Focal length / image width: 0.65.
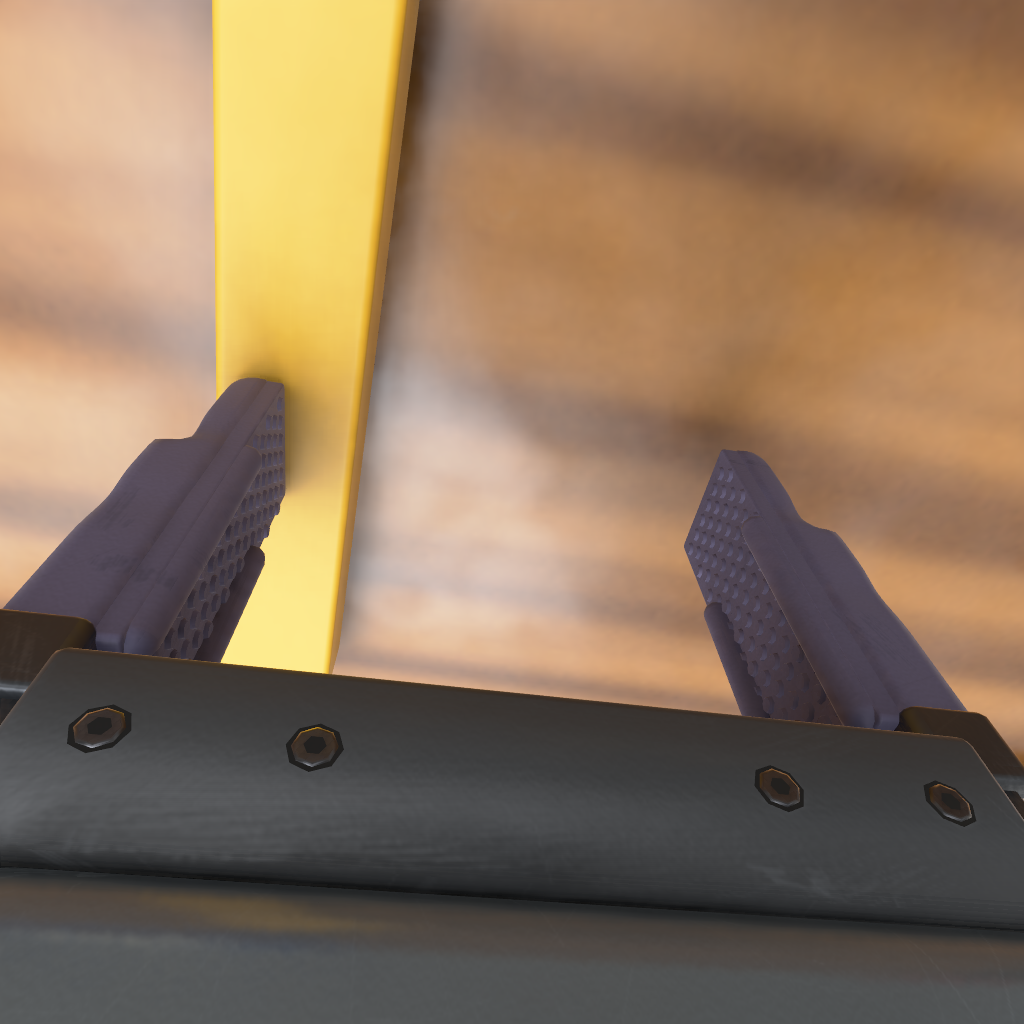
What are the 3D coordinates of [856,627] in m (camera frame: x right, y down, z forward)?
(0.052, 0.018, 0.103)

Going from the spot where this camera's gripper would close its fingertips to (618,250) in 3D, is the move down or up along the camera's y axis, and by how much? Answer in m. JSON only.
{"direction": "up", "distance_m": 0.048}

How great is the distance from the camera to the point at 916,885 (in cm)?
5.8

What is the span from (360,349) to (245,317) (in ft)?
0.07

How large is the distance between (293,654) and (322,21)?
14.2cm

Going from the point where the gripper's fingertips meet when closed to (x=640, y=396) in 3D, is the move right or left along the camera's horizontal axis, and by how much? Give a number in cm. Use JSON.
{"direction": "right", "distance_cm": 3.4}

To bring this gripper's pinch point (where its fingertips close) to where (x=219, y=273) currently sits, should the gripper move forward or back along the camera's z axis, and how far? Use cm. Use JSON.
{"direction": "back", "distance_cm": 2.5}

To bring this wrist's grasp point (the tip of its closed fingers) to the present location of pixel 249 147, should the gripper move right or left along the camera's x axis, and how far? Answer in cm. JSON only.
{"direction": "left", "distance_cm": 4.3}

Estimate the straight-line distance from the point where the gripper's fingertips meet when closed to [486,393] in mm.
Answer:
24

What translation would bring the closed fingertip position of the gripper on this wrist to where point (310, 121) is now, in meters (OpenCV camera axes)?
(-0.032, -0.057, -0.039)

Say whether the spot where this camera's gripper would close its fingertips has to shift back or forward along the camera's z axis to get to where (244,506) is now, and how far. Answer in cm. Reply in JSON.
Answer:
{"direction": "back", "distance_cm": 3.3}

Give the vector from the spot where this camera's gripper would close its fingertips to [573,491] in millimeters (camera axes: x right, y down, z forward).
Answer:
(19, 4, 29)

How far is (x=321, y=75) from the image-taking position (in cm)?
11.1

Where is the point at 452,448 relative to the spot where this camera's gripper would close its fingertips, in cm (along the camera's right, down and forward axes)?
(-1.3, -0.7, 2.1)

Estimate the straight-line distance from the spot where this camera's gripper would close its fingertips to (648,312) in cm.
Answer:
5.0

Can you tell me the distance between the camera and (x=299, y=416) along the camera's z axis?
0.474ft

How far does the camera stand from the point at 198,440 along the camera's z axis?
114mm

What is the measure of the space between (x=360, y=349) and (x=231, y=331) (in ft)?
0.08

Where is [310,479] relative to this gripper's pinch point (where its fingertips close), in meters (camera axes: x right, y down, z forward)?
(-0.043, 0.002, 0.000)

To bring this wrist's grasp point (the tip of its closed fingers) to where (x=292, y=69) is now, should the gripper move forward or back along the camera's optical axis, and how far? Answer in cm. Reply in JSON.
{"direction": "back", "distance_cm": 4.3}
